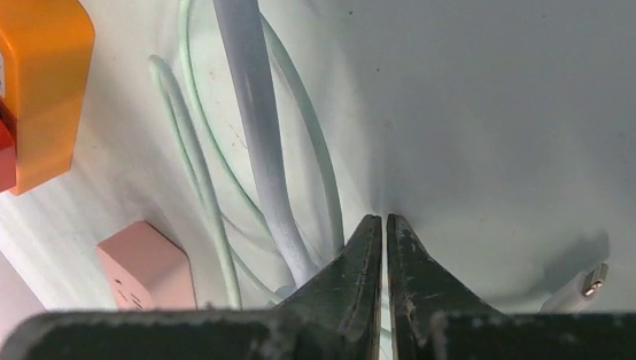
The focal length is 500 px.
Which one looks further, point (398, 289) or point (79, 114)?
point (79, 114)

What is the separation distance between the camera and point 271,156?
0.373ft

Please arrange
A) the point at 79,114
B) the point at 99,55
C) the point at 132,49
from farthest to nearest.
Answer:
the point at 79,114 > the point at 99,55 > the point at 132,49

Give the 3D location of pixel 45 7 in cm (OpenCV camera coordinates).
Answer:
(-10.3, -6.6, 20.1)

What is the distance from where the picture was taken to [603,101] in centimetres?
8.9

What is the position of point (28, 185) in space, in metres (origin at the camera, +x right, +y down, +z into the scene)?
(-0.163, 0.003, 0.304)

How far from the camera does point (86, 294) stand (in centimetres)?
50.2

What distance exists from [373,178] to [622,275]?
2.78 inches

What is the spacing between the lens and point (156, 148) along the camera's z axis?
23.2 cm

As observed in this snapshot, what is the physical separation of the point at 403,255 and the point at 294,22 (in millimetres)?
70

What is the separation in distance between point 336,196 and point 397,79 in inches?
2.04

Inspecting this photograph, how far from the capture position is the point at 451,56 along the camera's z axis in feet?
0.350

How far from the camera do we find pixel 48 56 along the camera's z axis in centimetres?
20.8

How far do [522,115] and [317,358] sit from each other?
3.29 inches

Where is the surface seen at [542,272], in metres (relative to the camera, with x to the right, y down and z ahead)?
(0.058, 0.024, 0.121)

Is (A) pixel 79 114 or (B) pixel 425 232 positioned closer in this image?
(B) pixel 425 232

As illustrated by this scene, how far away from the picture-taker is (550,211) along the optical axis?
11.0 cm

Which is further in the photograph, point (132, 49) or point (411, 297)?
point (132, 49)

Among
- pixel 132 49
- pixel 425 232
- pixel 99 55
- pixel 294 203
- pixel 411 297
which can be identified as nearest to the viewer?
pixel 411 297

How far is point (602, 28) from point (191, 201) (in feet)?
0.633

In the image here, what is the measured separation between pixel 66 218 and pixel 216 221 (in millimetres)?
226

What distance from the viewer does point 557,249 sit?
0.114 metres

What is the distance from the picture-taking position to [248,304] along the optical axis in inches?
10.24
